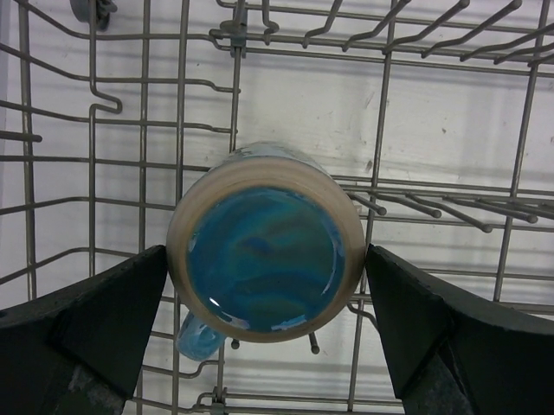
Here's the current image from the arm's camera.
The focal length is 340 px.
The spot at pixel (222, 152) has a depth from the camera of 282 mm.
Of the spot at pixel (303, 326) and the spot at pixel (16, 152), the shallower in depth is the spot at pixel (303, 326).
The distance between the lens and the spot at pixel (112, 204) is 287 mm.
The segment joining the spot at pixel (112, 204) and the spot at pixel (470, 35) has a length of 308 mm.
